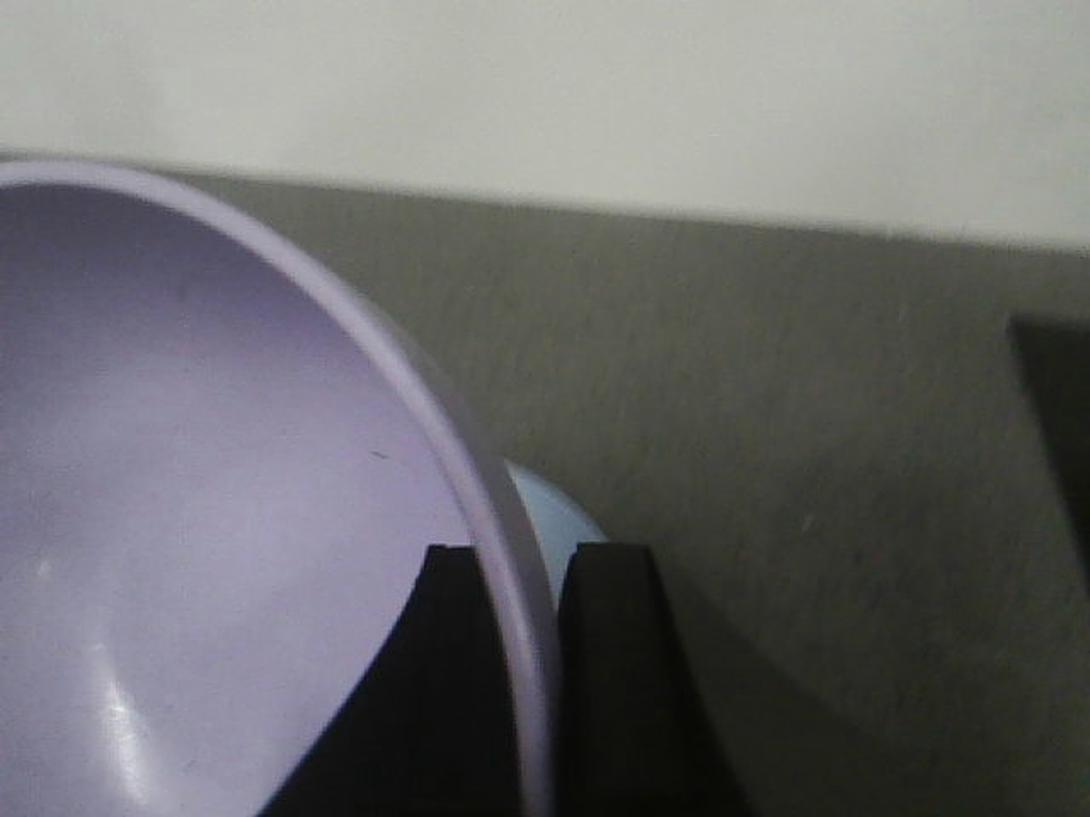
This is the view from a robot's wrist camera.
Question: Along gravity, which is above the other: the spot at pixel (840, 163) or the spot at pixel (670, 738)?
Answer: The spot at pixel (670, 738)

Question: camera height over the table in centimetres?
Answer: ~31.9 centimeters

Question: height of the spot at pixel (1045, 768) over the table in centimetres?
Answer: ~0.0 centimeters

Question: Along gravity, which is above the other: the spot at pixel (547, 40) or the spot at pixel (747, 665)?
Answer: The spot at pixel (747, 665)

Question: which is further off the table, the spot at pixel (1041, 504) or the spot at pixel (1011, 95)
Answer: The spot at pixel (1011, 95)

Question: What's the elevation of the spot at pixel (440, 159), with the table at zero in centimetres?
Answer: ~2.3 centimeters

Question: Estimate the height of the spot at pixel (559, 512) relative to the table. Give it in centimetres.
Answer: ~3.0 centimeters

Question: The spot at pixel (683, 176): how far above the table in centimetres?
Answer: ~2.7 centimeters

